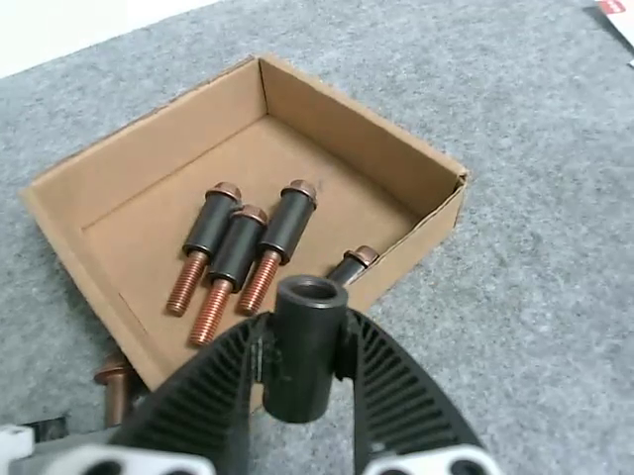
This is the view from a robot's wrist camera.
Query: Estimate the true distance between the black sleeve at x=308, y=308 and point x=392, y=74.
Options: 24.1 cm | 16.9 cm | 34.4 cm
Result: 24.1 cm
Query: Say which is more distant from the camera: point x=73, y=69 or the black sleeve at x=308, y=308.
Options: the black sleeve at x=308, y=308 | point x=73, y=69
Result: point x=73, y=69
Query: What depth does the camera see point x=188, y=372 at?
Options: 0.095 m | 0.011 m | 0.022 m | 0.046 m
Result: 0.095 m
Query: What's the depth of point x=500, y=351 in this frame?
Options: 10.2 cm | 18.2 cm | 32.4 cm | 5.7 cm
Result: 18.2 cm
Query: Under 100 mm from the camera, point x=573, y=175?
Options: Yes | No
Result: No
